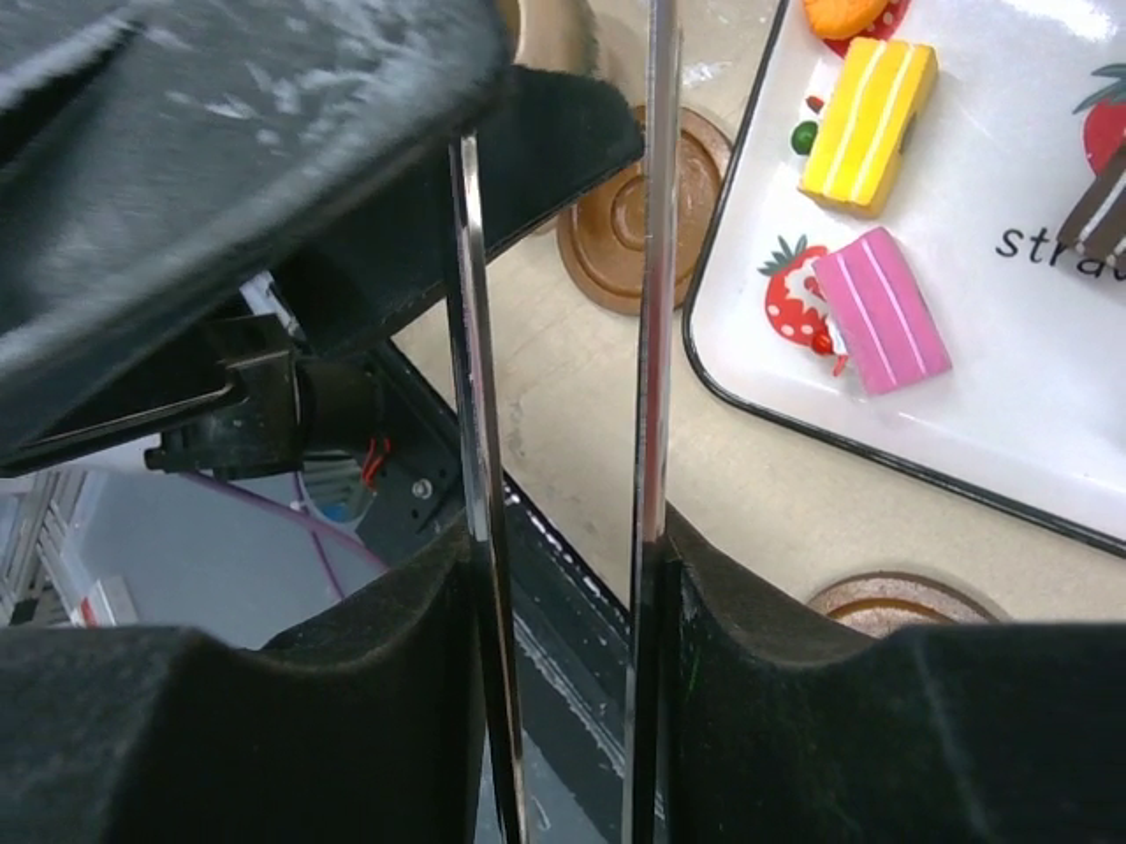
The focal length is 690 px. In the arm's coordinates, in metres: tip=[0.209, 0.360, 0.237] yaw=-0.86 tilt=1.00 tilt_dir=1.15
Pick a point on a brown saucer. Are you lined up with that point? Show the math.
Brown saucer: at (600, 236)
Spot straight below the gripper: (825, 450)
Error right in the image ~ -0.118 m
Error up in the image ~ 0.117 m
Image right, in the arm's axes = (cos(yaw), sin(yaw)) = (cos(-0.86), sin(-0.86)) = (0.652, -0.758)
Image up, in the arm's axes = (-sin(yaw), cos(yaw)) = (0.758, 0.652)
Move = error right * image right + error up * image up = -0.118 * (0.652, -0.758) + 0.117 * (0.758, 0.652) = (0.012, 0.166) m
Target = tip + move = (0.209, 0.360) + (0.012, 0.166) = (0.221, 0.526) m
Length of the move = sqrt(0.012**2 + 0.166**2) = 0.166 m
Lined up (within 0.02 m)? 0.166 >= 0.02, so no
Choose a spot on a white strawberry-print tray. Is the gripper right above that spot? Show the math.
White strawberry-print tray: at (1017, 429)
Spot straight below the gripper: (825, 450)
Error right in the image ~ 0.080 m
Error up in the image ~ 0.012 m
Image right, in the arm's axes = (cos(yaw), sin(yaw)) = (cos(-0.86), sin(-0.86)) = (0.652, -0.758)
Image up, in the arm's axes = (-sin(yaw), cos(yaw)) = (0.758, 0.652)
Move = error right * image right + error up * image up = 0.080 * (0.652, -0.758) + 0.012 * (0.758, 0.652) = (0.061, -0.053) m
Target = tip + move = (0.209, 0.360) + (0.061, -0.053) = (0.270, 0.307) m
Length of the move = sqrt(0.061**2 + (-0.053)**2) = 0.081 m
Lined up (within 0.02 m)? 0.081 >= 0.02, so no
